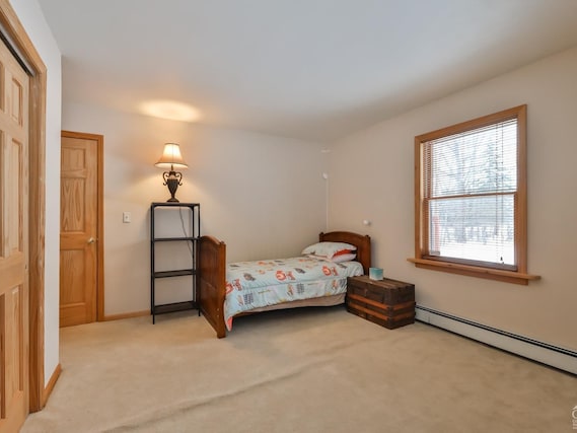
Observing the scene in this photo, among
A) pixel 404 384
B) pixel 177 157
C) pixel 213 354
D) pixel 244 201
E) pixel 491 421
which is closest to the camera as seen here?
pixel 491 421

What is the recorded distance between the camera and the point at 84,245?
10.5ft

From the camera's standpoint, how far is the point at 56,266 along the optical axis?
2089mm

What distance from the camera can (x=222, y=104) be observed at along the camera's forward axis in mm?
3235

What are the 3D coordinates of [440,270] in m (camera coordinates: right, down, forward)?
(1.59, 0.56, 3.14)

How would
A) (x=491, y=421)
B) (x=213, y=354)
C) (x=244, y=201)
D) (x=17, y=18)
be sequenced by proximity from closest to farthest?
(x=17, y=18) → (x=491, y=421) → (x=213, y=354) → (x=244, y=201)

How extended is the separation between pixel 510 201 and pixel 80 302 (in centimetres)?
435

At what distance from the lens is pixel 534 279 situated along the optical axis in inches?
94.6

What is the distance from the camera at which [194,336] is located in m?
2.90

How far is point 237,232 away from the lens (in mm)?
4124

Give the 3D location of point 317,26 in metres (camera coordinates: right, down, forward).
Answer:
(0.19, -1.25, 1.96)

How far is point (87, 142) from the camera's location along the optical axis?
3.25 m

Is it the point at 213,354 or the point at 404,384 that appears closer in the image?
the point at 404,384

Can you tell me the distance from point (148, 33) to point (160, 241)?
2.25 metres

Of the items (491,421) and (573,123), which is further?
(573,123)

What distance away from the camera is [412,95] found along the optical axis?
3.07 metres

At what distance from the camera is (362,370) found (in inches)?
89.0

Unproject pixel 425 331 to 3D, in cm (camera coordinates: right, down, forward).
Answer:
(140, 118, 308)

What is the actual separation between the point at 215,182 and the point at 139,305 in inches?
69.6

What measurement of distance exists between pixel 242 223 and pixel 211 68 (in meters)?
2.15

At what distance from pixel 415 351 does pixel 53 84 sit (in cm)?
348

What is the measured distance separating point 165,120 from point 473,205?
3560 millimetres

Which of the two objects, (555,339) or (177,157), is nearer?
(555,339)
